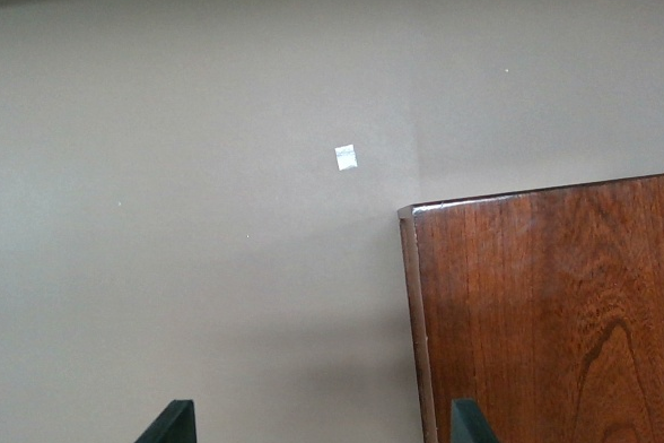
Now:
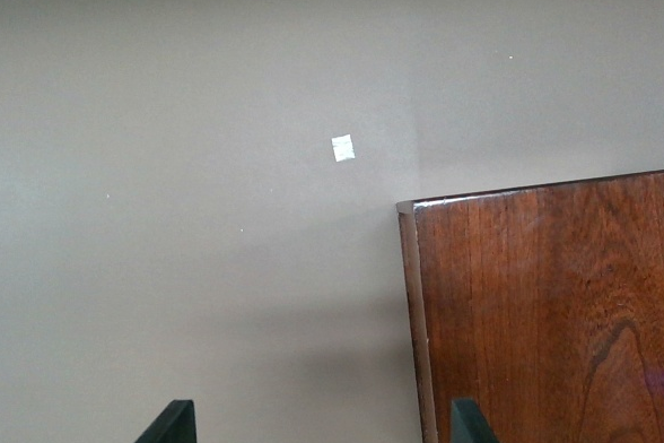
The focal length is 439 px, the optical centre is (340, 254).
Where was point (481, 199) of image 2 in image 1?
[477, 203]
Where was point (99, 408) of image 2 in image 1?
[108, 410]
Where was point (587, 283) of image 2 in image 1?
[579, 283]
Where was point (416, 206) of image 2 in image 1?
[415, 210]
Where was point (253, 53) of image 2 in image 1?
[260, 67]
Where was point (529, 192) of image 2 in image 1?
[522, 197]
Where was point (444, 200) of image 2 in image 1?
[441, 204]
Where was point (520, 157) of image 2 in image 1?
[516, 165]
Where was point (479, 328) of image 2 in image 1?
[476, 326]
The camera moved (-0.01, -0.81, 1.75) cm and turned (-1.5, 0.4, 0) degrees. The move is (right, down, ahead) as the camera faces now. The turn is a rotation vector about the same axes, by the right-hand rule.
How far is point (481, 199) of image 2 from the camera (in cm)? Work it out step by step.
In image 1: (477, 203)
Lens distortion: small
Without the rotation = (477, 203) rotated by (1.5, -0.4, 0) degrees = (474, 191)
Shift in y = 191 - 199 = -8 px, too small to triangulate
Estimated depth: about 33.6 cm
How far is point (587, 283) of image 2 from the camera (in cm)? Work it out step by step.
In image 1: (579, 283)
Lens distortion: small
Without the rotation = (579, 283) rotated by (1.5, -0.4, 0) degrees = (575, 271)
Shift in x = 575 - 587 = -12 px
Pixels from centre = 575 - 340 = 235 px
Depth = (focal length * move right - pixels from centre * move ahead) / shift = (439 * (-0.01) - 235 * 1.75) / (-12) = (-4.39 - 411.25) / (-12) = -415.64 / (-12) = 34.6 cm
